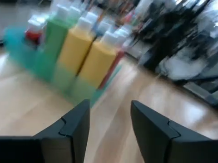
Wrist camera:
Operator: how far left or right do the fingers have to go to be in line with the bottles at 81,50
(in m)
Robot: Left 0.038 meters
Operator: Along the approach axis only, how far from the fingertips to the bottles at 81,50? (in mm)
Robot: 185 millimeters
